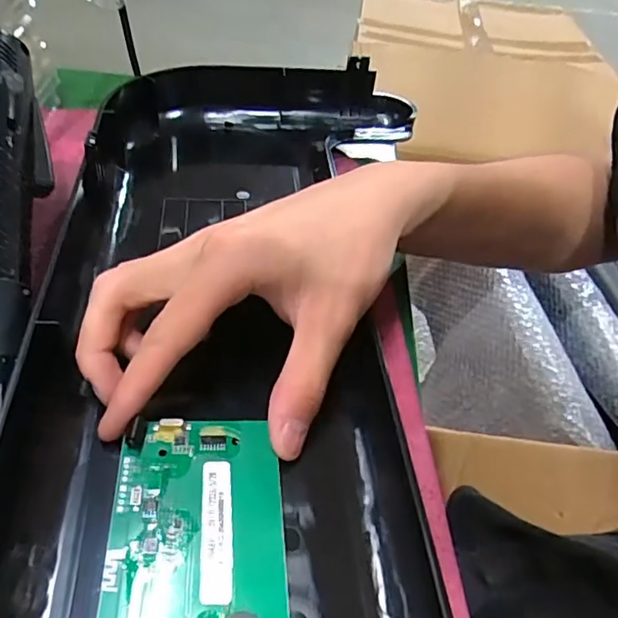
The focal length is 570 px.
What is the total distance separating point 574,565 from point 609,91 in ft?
3.853

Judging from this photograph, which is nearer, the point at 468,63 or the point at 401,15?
the point at 468,63

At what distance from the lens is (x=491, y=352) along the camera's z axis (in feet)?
2.585

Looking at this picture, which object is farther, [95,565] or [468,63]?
[468,63]

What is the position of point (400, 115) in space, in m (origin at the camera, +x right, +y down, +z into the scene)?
(0.066, -0.142, 0.418)

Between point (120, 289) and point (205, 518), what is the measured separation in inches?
3.72

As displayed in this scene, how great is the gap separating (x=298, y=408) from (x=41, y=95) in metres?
0.341

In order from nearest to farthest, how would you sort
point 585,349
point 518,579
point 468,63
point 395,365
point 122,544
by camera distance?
point 122,544
point 395,365
point 518,579
point 585,349
point 468,63

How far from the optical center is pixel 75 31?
437mm

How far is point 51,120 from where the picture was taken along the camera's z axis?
0.398m

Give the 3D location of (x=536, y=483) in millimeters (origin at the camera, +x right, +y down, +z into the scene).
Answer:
(210, 161, 561)

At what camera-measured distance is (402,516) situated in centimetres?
21.7

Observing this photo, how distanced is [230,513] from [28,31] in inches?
17.12

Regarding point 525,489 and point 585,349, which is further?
point 585,349

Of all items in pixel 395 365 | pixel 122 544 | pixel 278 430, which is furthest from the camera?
pixel 395 365

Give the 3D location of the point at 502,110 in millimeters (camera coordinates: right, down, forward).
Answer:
(404, -421, 1228)

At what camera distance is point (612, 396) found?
732 millimetres

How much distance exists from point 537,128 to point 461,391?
0.721m

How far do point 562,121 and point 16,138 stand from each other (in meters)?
1.265

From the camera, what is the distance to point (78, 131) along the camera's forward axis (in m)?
0.390

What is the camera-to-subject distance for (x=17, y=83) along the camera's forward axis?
0.836 feet

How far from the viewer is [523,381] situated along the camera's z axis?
71.8 centimetres

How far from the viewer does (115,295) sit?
0.227m
